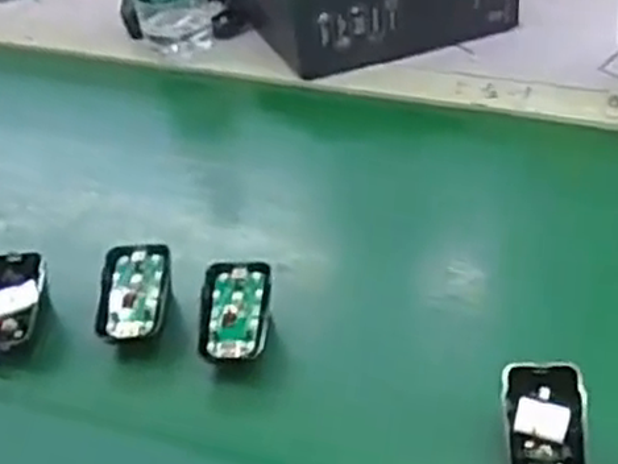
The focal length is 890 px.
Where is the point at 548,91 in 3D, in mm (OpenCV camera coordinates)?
(216, -127, 784)

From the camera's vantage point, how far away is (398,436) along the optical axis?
0.606m

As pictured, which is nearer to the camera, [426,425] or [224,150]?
[426,425]

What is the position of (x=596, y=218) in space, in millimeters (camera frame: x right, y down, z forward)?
(270, -13, 811)

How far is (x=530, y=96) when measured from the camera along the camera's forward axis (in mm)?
778

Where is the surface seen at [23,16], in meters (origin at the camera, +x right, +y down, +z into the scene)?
(-0.322, -0.246, 1.067)

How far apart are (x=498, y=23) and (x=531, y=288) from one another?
0.878 ft

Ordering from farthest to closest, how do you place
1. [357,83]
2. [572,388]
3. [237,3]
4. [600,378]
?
[237,3] → [357,83] → [600,378] → [572,388]

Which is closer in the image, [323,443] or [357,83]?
[323,443]

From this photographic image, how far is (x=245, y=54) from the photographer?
91.4 cm

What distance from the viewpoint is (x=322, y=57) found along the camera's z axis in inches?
32.68

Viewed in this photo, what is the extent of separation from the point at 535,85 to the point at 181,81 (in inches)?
14.46

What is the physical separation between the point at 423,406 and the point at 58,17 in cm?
67.1

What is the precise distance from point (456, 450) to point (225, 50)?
49.7 centimetres

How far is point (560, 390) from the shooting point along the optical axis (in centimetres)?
48.6

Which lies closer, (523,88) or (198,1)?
(523,88)

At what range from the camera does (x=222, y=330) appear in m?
0.571

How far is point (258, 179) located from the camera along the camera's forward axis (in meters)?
1.032

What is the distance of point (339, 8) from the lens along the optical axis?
0.810 metres

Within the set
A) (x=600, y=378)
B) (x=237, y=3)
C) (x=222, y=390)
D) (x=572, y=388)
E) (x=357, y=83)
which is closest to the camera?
(x=572, y=388)

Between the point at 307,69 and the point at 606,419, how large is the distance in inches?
16.21

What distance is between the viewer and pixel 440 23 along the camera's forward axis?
33.85 inches

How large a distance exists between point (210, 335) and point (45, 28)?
2.028 ft
